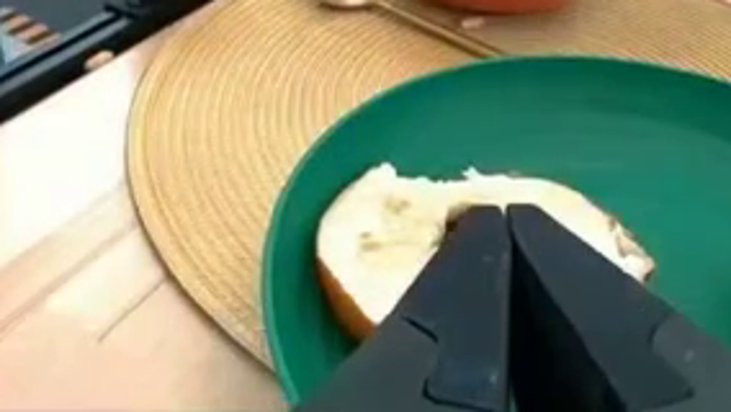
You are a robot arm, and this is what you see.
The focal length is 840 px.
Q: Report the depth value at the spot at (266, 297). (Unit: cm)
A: ~24.6 cm
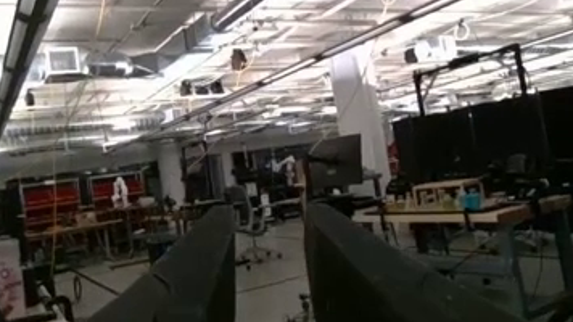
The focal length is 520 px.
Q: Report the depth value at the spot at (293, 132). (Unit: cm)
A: ~593.1 cm
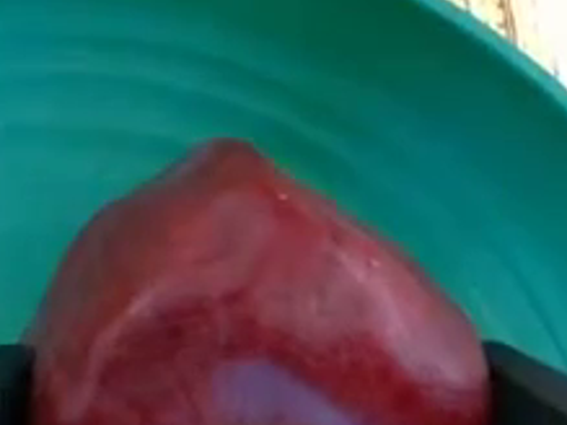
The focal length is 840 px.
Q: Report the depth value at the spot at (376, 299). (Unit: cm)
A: ~8.7 cm
